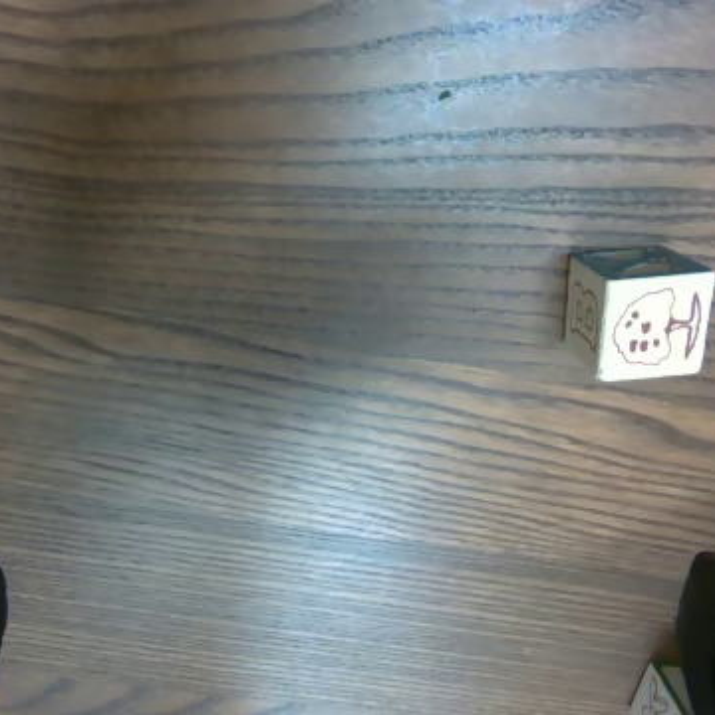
In the pointing direction, the distance still to close between the jaws and the white block located at x=640, y=288 is 9.3 cm.
Measured left/right from the fingertips, the white block located at x=640, y=288 sits 8.3 cm to the right.
To point right at the white block located at x=640, y=288, the image-frame shift for the gripper is up.
